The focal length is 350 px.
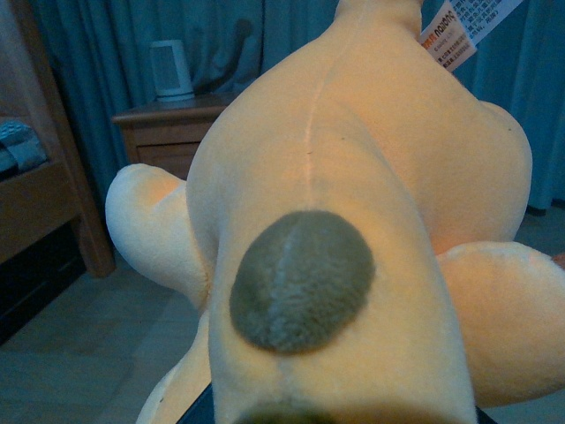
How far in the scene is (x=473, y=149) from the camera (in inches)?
3.99

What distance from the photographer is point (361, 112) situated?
0.089 meters

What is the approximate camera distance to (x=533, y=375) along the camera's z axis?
76 mm

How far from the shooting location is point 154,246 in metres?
0.118

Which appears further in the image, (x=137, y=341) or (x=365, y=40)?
(x=137, y=341)

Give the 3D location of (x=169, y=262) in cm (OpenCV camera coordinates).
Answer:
(-3.7, 1.6, 11.6)

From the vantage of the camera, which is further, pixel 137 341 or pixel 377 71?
pixel 137 341

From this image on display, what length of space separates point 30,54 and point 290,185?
1.196 metres

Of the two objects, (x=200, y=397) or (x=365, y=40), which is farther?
(x=365, y=40)

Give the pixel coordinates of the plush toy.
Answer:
(353, 177)

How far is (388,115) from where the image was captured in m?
0.092

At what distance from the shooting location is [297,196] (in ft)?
0.202

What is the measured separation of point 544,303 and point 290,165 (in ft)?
0.203

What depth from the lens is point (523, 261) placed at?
0.080 meters

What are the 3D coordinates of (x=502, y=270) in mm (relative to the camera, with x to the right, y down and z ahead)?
(50, 13, 80)

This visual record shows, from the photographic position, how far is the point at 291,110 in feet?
0.275

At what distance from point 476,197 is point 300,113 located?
58mm

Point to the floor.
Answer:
(89, 354)

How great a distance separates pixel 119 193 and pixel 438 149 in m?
0.109
